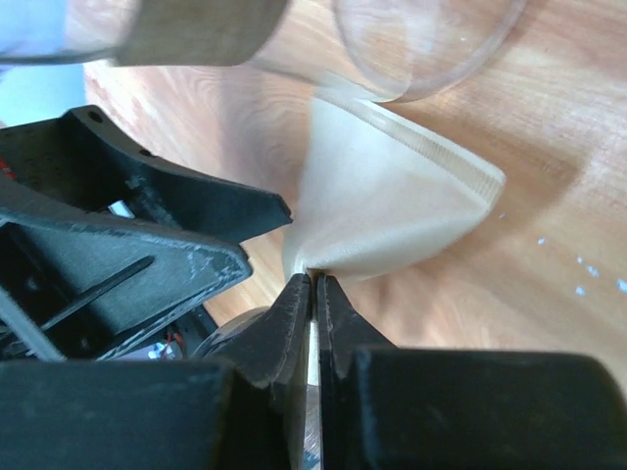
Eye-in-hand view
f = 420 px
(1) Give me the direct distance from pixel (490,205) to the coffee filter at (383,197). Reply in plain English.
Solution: The direct distance between pixel (490,205) and the coffee filter at (383,197) works out to 45 mm.
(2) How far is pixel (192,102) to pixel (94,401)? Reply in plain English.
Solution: The straight-line distance between pixel (192,102) and pixel (94,401) is 284 mm.
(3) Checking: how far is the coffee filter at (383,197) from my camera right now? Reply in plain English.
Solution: In this image, the depth of the coffee filter at (383,197) is roughly 172 mm.
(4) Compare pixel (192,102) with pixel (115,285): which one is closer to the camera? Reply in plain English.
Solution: Between pixel (192,102) and pixel (115,285), the one that comes first in depth is pixel (115,285).
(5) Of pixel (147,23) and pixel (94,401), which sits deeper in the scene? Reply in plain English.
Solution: Between pixel (147,23) and pixel (94,401), the one lying at greater depth is pixel (147,23).
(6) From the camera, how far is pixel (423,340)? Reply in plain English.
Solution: Along the camera's viewing axis, pixel (423,340) is 177 mm out.
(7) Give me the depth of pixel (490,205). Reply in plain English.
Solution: The depth of pixel (490,205) is 139 mm.
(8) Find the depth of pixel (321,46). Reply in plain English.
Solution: From where the picture was taken, pixel (321,46) is about 184 mm away.
